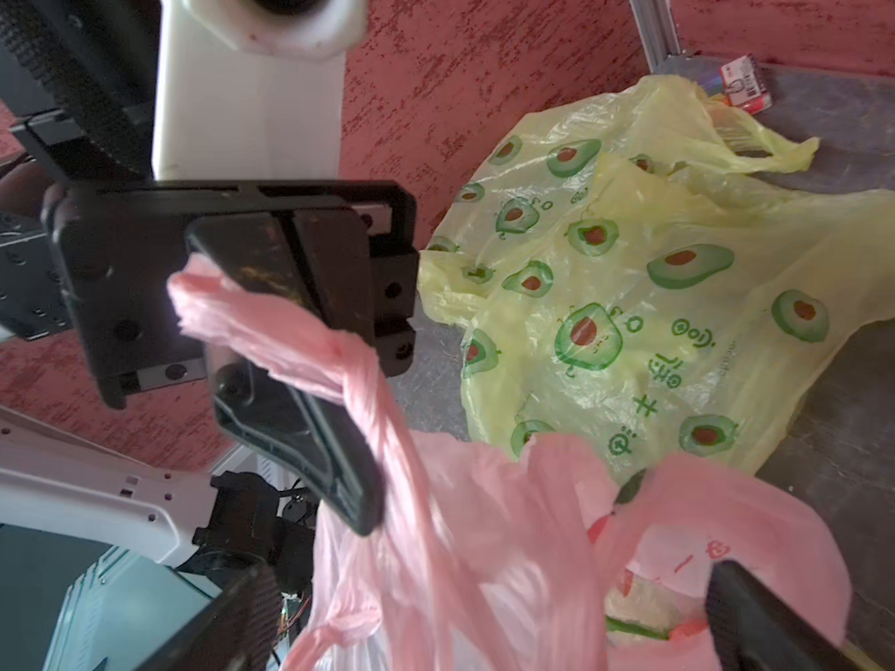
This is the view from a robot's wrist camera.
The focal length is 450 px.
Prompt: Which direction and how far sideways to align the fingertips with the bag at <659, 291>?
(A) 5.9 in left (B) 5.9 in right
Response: (B)

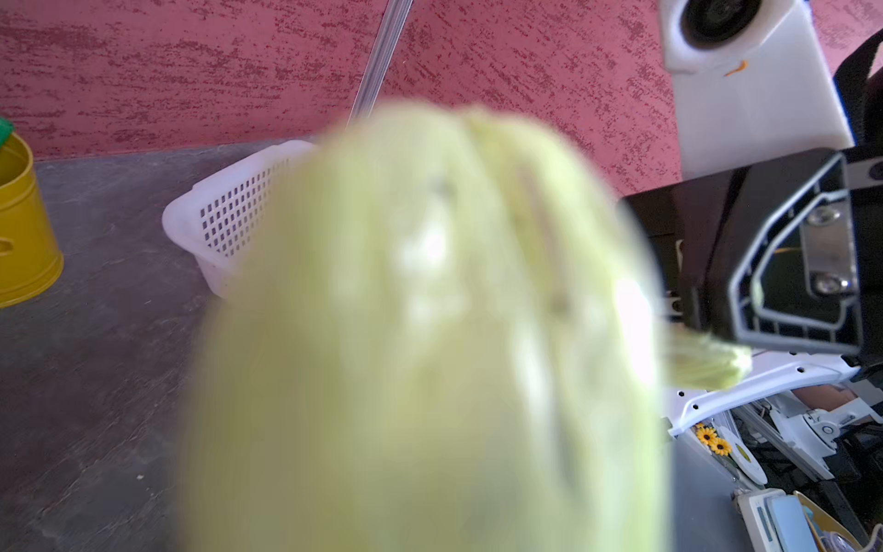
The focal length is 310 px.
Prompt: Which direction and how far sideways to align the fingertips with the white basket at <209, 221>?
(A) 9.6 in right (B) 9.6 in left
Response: (B)

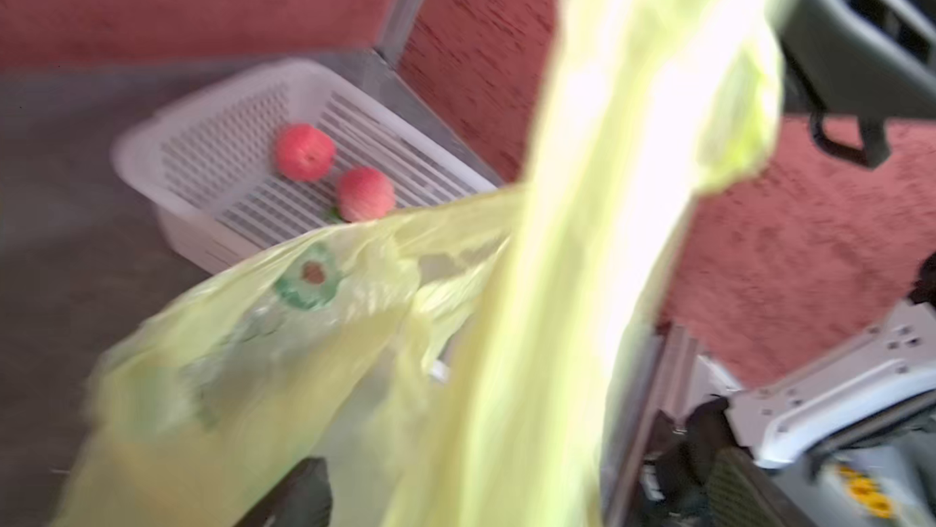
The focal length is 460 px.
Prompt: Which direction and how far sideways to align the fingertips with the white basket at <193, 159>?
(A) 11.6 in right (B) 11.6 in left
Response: (B)

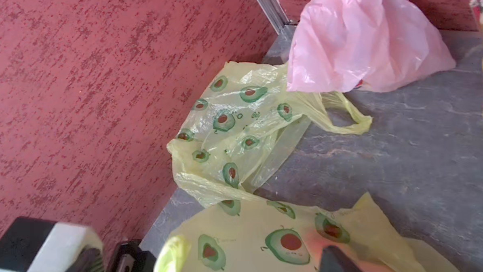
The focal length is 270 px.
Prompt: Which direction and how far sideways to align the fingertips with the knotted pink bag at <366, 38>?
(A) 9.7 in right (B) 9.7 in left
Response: (A)

